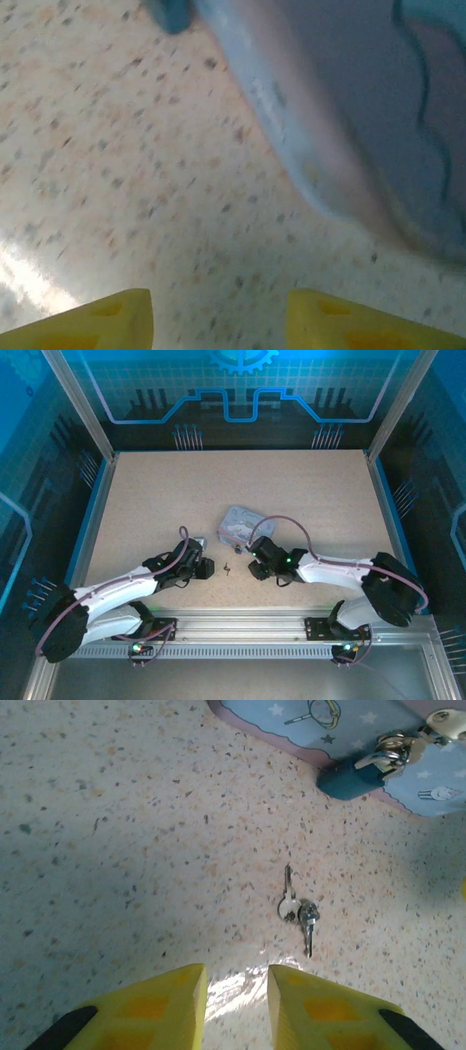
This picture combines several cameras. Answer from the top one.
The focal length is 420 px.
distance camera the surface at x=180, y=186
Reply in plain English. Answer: Estimated at 5.0 inches.
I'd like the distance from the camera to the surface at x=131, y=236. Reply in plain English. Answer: 4.9 inches.
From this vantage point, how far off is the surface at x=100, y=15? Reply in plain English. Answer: Roughly 5.0 inches from the viewpoint.
